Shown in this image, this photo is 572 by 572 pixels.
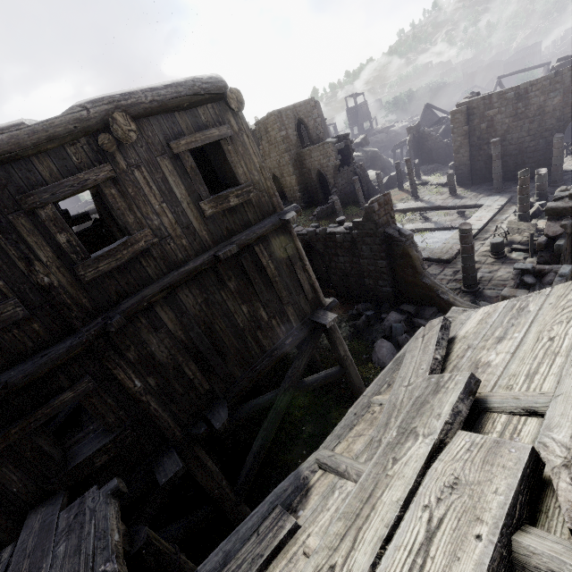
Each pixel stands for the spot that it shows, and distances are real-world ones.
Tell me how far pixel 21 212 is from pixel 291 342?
5617 mm

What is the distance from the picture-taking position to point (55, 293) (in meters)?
4.36

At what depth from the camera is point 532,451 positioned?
1498 millimetres

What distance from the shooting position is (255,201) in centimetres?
632

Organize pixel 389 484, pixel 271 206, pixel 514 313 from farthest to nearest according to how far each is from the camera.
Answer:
pixel 271 206, pixel 514 313, pixel 389 484

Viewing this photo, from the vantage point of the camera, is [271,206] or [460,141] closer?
[271,206]

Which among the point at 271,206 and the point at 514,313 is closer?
the point at 514,313

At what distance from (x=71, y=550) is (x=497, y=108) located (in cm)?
3162

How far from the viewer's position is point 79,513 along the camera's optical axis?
373 cm

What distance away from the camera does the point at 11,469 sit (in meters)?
4.26

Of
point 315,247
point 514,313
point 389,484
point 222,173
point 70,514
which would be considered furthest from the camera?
point 315,247

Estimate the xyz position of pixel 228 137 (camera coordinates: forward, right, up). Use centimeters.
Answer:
(572, -115, 298)

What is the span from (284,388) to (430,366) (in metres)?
5.08

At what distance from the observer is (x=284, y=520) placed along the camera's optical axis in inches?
93.0

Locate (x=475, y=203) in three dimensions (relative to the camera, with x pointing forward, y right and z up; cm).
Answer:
(2155, 1424, 623)

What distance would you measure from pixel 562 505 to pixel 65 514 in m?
5.34

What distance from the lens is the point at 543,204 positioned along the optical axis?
56.3 ft

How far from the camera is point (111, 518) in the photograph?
3539 mm

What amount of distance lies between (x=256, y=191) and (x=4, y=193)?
4042mm

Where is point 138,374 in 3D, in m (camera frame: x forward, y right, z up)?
(5.17, -2.66, -1.59)

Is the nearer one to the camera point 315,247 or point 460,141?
point 315,247

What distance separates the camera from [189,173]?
535cm

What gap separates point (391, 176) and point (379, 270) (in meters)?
27.2
